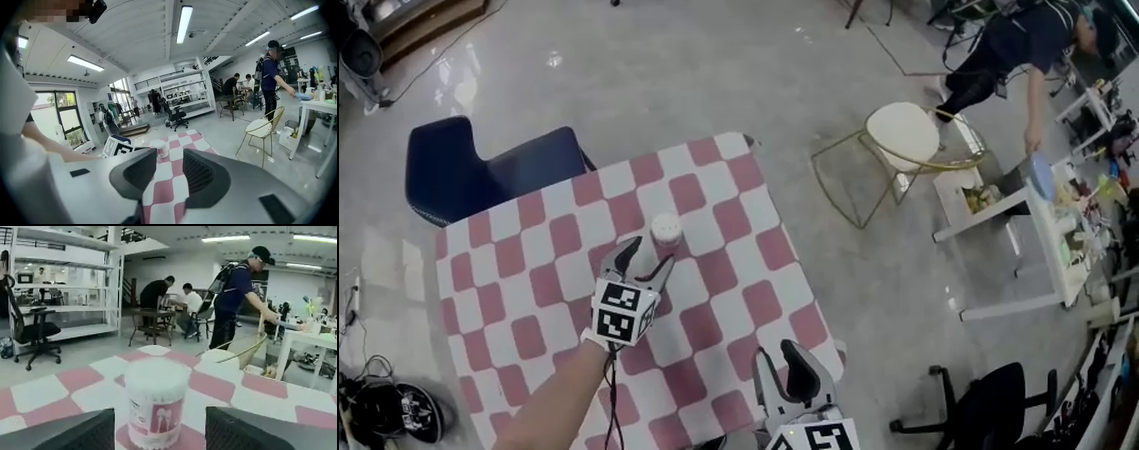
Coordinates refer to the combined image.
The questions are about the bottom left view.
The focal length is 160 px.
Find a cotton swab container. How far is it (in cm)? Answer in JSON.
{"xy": [156, 404], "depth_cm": 11.7}
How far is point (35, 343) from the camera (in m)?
1.890
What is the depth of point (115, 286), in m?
3.397
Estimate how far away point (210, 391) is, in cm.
23.7
